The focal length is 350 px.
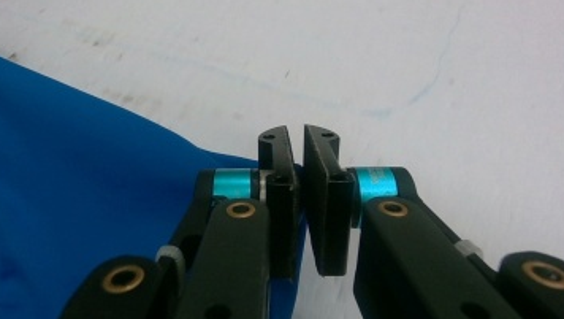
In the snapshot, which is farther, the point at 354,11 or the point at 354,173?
the point at 354,11

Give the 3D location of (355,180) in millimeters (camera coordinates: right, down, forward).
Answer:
(18, 5, 88)

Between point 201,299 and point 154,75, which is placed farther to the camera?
point 154,75

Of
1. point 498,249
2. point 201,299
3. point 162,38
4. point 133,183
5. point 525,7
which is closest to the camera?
point 201,299

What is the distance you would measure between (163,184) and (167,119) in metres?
0.05

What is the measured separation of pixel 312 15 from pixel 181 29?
93 mm

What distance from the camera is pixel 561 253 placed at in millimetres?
132

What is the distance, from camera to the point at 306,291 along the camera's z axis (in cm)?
13.7

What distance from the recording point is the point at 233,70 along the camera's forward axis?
0.687ft

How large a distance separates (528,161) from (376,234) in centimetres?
12.1

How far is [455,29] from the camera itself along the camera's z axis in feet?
0.65

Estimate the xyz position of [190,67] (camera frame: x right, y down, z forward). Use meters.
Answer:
(-0.059, -0.059, 0.218)

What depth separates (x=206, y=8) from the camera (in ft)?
0.82

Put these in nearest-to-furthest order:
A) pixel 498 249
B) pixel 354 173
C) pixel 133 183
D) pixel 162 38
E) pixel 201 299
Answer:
pixel 201 299
pixel 354 173
pixel 498 249
pixel 133 183
pixel 162 38

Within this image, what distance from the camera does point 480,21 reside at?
19.9cm

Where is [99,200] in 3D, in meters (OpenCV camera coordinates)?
(-0.090, 0.020, 0.163)

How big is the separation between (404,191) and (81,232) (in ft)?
0.49

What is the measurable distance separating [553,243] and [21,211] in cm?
23.7

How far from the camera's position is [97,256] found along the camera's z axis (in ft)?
0.51

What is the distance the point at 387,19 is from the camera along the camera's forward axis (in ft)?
0.70

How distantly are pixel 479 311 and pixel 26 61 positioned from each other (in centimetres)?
31.9

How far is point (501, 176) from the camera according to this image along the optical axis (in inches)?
5.91

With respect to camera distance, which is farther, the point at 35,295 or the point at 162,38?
the point at 162,38
